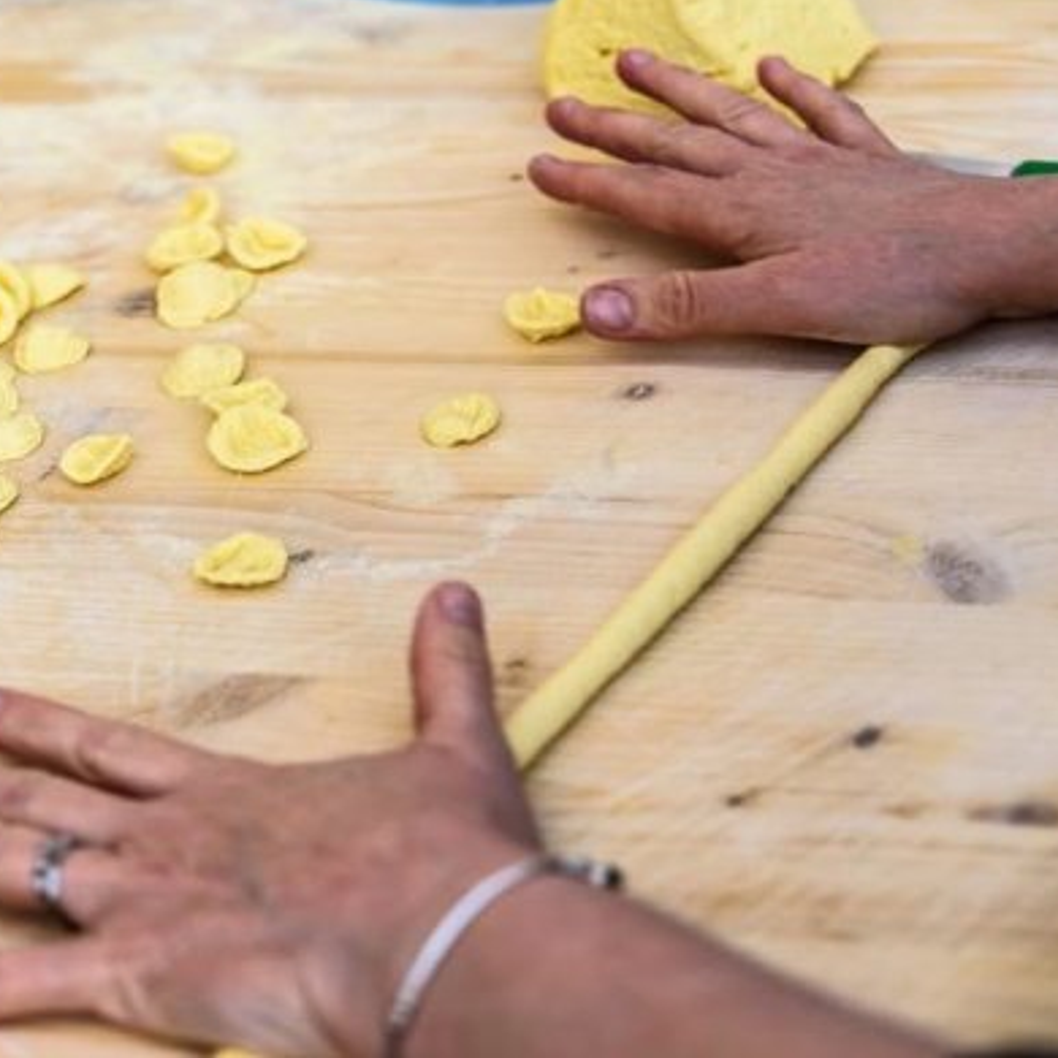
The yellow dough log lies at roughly 102.8 cm from the camera.
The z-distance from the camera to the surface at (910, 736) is 97.1 cm.
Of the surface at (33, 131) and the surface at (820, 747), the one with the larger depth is the surface at (33, 131).
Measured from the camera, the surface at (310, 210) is 125.7 cm away.
